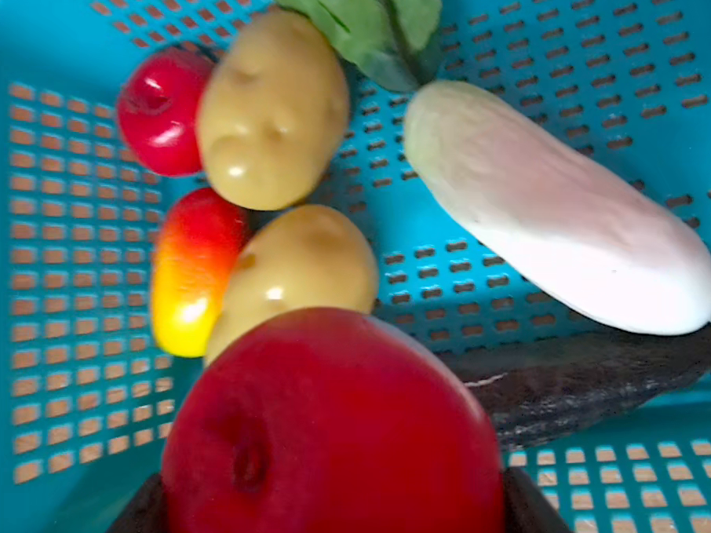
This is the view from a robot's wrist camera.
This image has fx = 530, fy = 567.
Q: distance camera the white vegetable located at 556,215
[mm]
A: The camera is 186mm from the white vegetable located at 556,215.
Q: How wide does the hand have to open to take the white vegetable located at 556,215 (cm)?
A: Roughly 4.5cm.
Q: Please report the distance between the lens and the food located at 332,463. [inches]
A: It's about 3.1in away.
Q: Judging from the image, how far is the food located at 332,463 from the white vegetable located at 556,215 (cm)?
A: Best guess: 13.6cm.
